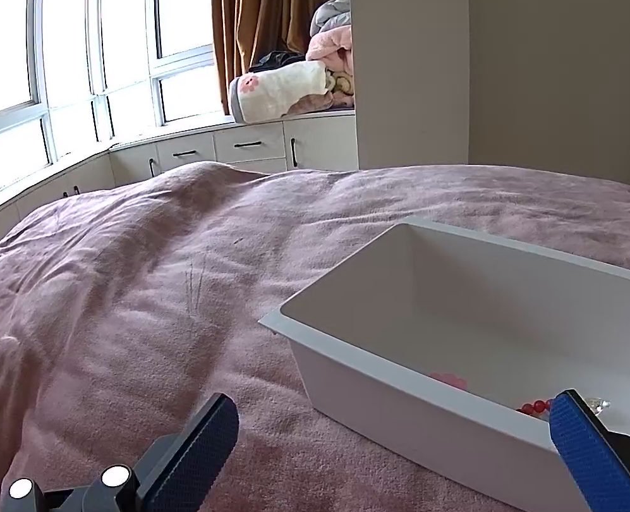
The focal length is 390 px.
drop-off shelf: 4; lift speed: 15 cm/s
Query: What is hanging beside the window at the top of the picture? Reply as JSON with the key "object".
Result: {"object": "brown curtain"}
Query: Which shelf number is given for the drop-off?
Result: The drop-off shelf is number 4.
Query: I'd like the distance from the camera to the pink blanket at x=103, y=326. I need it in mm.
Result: About 387 millimeters
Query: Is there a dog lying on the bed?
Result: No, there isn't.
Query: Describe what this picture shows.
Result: A gripper's two jaws are over a bed with a pink cover, where an open white bin holds a few small items, with windows and a row of cabinets behind.
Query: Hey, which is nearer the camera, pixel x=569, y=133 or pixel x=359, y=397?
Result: Pixel x=359, y=397
